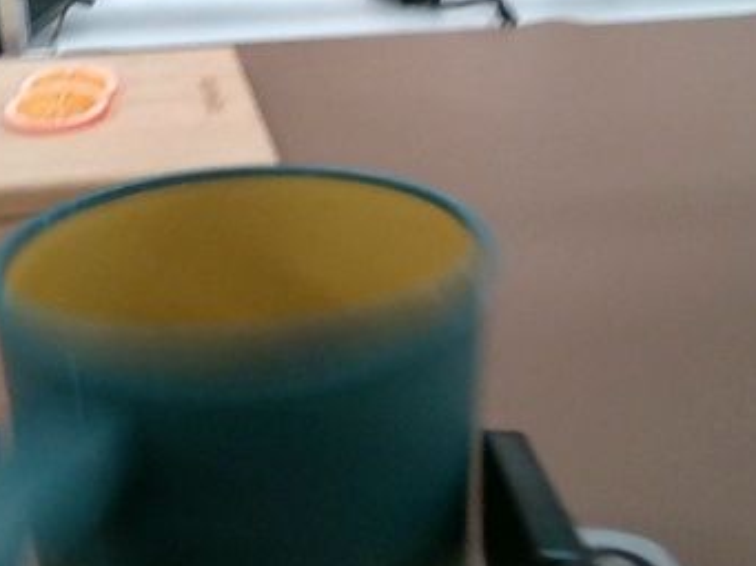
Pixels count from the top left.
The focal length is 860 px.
fingertips to the cup seen at (x=231, y=469) (inches): 2.4
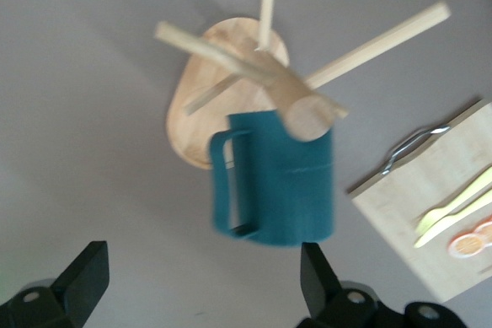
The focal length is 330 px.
fingertips to the handle seen at (x=243, y=230) (inches): 2.9
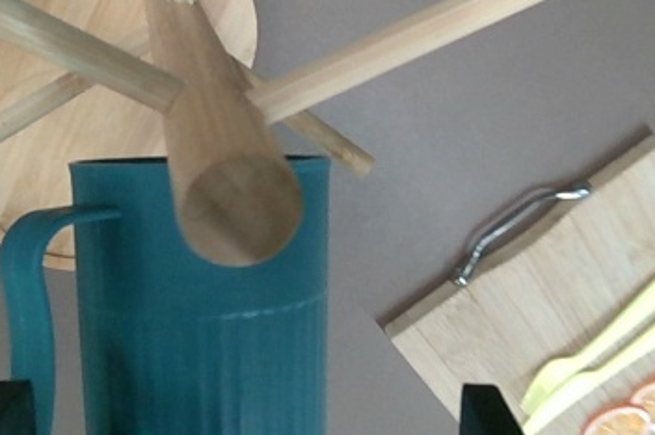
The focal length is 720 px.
fingertips to the cup (inches): 1.3
